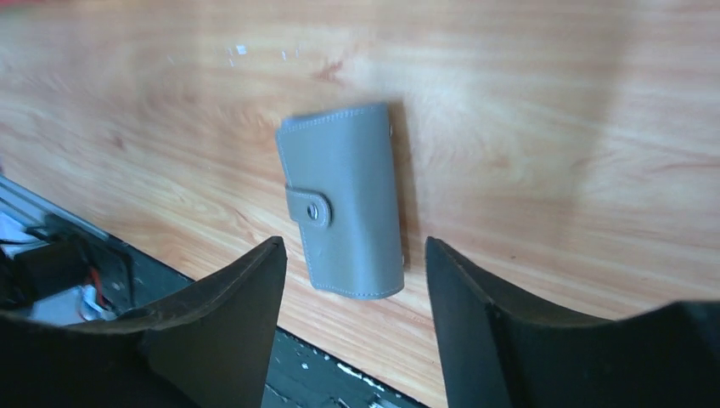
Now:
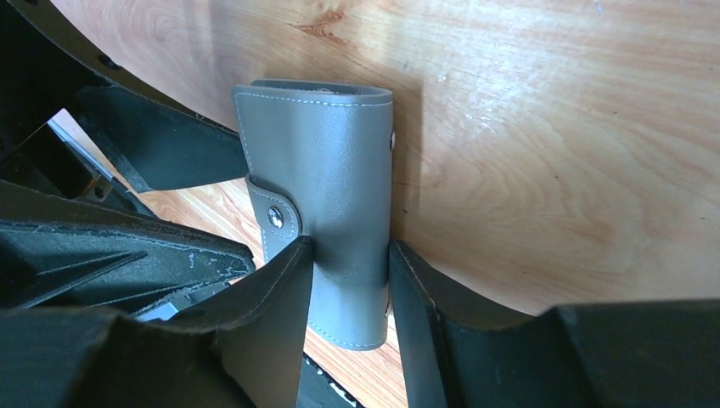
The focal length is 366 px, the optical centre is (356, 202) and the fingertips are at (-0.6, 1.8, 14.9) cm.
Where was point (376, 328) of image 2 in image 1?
[392, 277]
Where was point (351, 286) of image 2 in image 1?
[369, 239]
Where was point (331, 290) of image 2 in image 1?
[353, 250]
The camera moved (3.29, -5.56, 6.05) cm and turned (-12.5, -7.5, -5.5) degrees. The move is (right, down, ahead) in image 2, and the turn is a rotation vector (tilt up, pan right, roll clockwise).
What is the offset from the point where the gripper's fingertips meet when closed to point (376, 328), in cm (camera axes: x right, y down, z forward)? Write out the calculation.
In image 1: (392, 277)
Lens distortion: small
Corrected for the turn = (392, 277) rotated by (12.5, 7.5, 5.5) degrees = (436, 202)
Disparity in y = 202 − 328 = -126 px
Pixels from centre = 202 − 202 = 0 px
Depth = (focal length × move down − pixels from centre × move ahead) / disparity = (366 × (-5.56) − 0 × 6.05) / (-126) = (-2034.96 − 0) / (-126) = -2034.96 / (-126) = 16.2 cm
Right of the camera = (x − centre x) × depth / focal length = (376 − 356) × 16.2 / 366 = 0.9 cm
Down from the camera = (y − centre y) × depth / focal length = (328 − 202) × 16.2 / 366 = 5.6 cm
Offset = (right, down, depth) − fingertips = (0.9, 5.6, 16.2) − (-0.6, 1.8, 14.9) = (1.5, 3.8, 1.3) cm
Between the fingers? no
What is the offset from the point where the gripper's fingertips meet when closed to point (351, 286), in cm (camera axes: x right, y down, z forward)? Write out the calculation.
In image 1: (369, 239)
Lens distortion: small
Corrected for the turn = (369, 239) rotated by (12.5, 7.5, 5.5) degrees = (418, 162)
Disparity in y = 162 − 286 = -124 px
Pixels from centre = 162 − 202 = -40 px
Depth = (focal length × move down − pixels from centre × move ahead) / disparity = (366 × (-5.56) − (-40) × 6.05) / (-124) = (-2034.96 − (-242)) / (-124) = -1792.96 / (-124) = 14.5 cm
Right of the camera = (x − centre x) × depth / focal length = (351 − 356) × 14.5 / 366 = -0.2 cm
Down from the camera = (y − centre y) × depth / focal length = (286 − 202) × 14.5 / 366 = 3.3 cm
Offset = (right, down, depth) − fingertips = (-0.2, 3.3, 14.5) − (-0.6, 1.8, 14.9) = (0.4, 1.5, -0.4) cm
Between the fingers? yes
